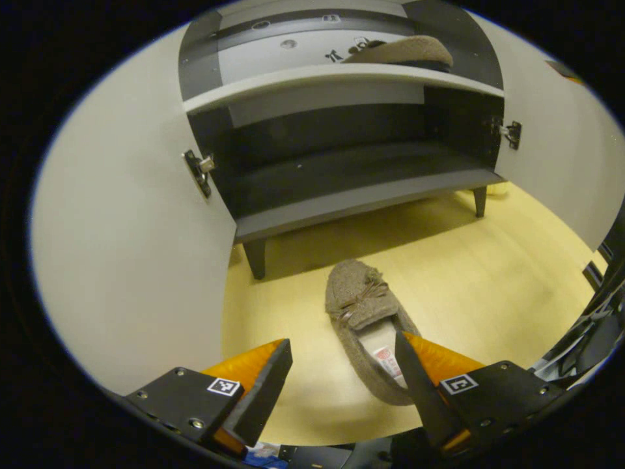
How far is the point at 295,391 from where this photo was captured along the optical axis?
0.184 meters

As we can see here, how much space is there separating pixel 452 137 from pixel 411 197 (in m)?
0.273

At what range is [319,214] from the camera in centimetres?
26.6

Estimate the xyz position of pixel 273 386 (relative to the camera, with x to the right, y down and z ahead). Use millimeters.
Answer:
(-26, 98, 87)

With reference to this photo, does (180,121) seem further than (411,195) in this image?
No

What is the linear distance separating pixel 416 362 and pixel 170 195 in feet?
0.723

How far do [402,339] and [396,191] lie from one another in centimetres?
21.9

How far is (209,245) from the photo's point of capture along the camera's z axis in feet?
0.649

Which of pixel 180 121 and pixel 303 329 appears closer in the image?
pixel 180 121

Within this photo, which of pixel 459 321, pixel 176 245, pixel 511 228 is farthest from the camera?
pixel 511 228

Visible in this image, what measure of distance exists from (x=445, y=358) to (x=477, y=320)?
0.623 feet

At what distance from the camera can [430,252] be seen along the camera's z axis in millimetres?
297

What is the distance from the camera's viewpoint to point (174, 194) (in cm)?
14.8

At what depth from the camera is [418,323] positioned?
21.7cm

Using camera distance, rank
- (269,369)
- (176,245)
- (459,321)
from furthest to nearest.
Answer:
(459,321) > (176,245) > (269,369)

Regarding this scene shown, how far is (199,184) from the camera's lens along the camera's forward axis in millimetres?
190

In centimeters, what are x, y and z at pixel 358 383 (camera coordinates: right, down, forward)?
(4.7, 19.9, 17.9)

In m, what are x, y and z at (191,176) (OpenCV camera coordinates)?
(-0.124, -0.066, 0.176)

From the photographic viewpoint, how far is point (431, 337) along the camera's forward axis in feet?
0.646

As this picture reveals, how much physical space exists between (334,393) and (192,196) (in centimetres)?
28.8

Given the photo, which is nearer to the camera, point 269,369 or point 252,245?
point 269,369

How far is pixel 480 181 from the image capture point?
249 millimetres

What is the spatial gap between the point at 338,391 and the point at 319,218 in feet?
0.824
